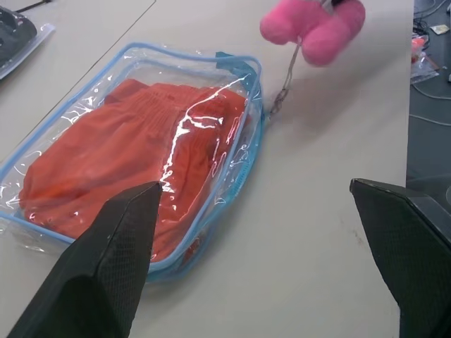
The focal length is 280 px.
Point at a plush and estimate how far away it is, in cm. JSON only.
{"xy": [299, 24], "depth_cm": 22.0}
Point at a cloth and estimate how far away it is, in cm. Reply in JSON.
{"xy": [168, 134], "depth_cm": 26.4}
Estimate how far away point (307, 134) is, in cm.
28.2
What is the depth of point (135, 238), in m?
0.073
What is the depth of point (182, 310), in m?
0.205
